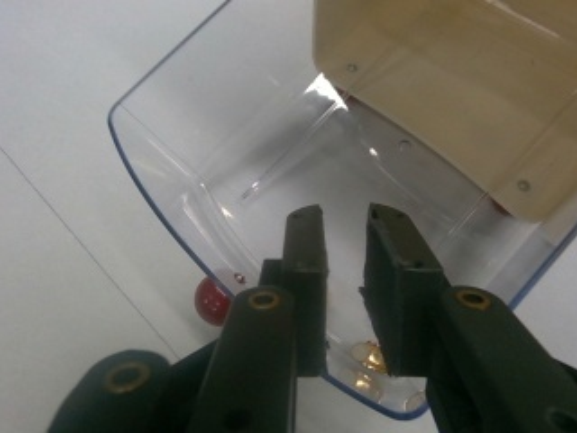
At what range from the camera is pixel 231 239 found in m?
0.17

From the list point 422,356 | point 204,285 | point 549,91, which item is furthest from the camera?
point 549,91

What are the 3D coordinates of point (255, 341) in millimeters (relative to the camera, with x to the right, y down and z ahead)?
(-5, 19, 60)

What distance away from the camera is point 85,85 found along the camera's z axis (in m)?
0.21

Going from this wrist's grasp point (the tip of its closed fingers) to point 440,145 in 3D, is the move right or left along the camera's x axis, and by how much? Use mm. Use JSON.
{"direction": "right", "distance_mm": 48}

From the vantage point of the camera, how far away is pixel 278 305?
6.9 centimetres

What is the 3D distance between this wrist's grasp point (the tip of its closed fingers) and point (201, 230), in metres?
0.08

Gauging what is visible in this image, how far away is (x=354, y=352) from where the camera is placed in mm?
141

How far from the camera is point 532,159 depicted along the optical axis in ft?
0.51

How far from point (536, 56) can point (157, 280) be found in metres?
0.20

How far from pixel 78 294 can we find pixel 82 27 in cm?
16.8

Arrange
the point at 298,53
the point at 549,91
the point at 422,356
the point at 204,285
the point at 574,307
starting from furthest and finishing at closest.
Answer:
the point at 298,53
the point at 549,91
the point at 574,307
the point at 204,285
the point at 422,356

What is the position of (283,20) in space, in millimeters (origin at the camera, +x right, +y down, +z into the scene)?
(-2, -116, 232)

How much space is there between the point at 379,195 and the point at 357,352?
69mm

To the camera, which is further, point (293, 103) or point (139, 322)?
point (293, 103)

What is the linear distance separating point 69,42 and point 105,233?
0.435 feet

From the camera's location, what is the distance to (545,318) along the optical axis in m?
0.14

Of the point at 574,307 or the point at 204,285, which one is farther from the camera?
the point at 574,307

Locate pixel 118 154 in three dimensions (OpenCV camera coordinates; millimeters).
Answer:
(-81, -30, 191)

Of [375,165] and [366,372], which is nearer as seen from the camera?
[366,372]

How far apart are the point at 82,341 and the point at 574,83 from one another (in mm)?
237

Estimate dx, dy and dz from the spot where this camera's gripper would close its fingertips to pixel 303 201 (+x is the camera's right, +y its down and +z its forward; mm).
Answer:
(-8, -13, 63)

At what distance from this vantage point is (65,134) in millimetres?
200

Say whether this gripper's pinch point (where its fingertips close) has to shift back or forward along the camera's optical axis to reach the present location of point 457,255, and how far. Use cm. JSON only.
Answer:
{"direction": "forward", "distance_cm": 4.7}

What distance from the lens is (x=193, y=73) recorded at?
8.49 inches

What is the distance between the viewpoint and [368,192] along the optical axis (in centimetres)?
17.5

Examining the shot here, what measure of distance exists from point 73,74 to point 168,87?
5.6 cm
